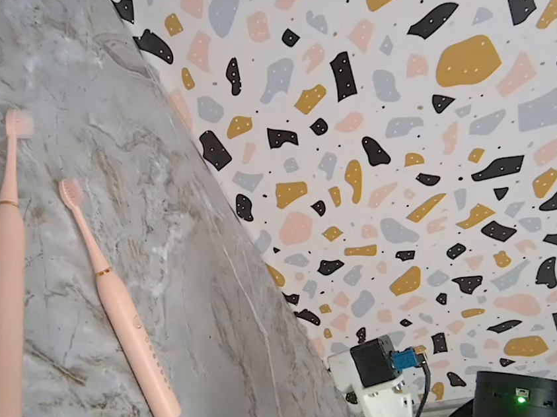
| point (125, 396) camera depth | 0.34 meters |
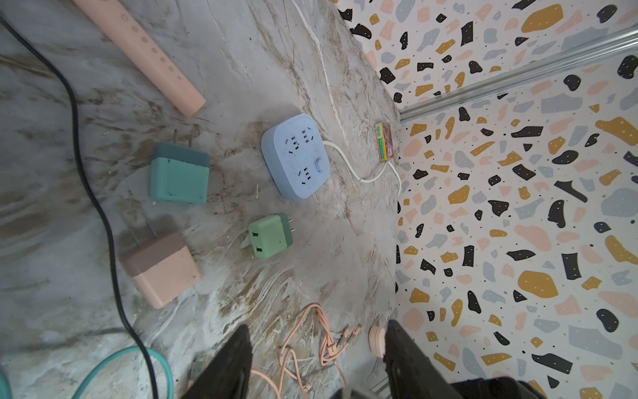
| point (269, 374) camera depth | 0.28 meters |
